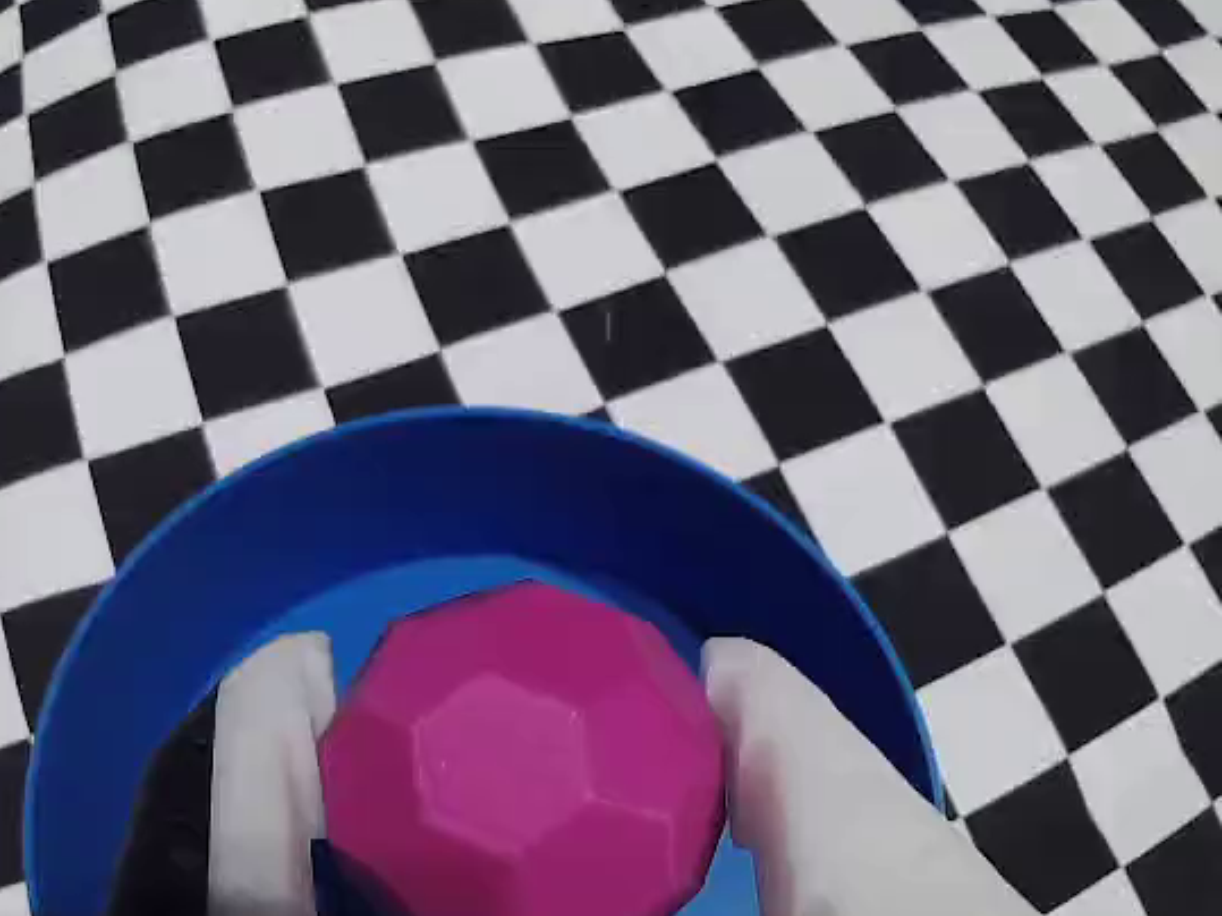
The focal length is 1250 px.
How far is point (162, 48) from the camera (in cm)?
21.9
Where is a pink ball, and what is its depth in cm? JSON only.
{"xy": [524, 747], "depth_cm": 9.7}
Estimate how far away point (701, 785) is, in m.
0.102
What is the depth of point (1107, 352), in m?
0.199
